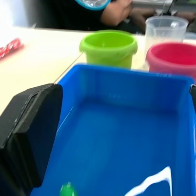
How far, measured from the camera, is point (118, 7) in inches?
40.52

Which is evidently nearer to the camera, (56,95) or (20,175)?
(20,175)

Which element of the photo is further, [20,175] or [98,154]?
[98,154]

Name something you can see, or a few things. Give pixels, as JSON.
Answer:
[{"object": "clear cup", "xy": [166, 28]}]

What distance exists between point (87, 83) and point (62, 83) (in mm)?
61

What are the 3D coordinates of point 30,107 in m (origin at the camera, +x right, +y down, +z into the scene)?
(-0.023, 0.003, 0.067)

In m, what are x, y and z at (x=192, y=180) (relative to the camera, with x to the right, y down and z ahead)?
(0.076, 0.067, 0.146)

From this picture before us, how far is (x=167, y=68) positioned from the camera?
29.2 cm

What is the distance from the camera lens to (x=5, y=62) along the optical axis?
55.9 centimetres

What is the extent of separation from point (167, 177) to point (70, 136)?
144 millimetres

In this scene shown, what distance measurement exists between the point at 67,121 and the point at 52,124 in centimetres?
23.2

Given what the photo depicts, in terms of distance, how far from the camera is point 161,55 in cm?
37.4

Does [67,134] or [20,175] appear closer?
[20,175]

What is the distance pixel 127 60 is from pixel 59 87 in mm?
291

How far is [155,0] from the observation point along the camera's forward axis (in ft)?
3.588

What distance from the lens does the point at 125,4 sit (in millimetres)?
1064

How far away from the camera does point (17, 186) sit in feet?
0.212

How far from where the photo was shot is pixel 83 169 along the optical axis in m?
0.233
